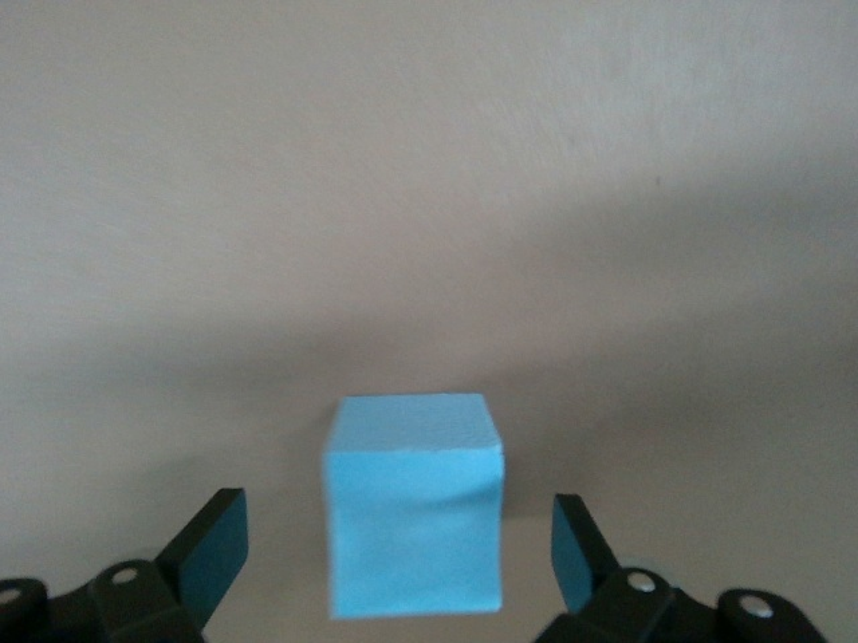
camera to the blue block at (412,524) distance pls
Approx. 15.3 cm.
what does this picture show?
a light blue cube sits on a plain greyish-beige surface between the two dark fingers of a gripper.
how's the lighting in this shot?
fairly dim, with soft shadows
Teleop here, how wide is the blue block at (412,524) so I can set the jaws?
Approx. 5.1 cm.
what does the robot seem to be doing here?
it looks like the gripper is lined up to grasp a blue cube.
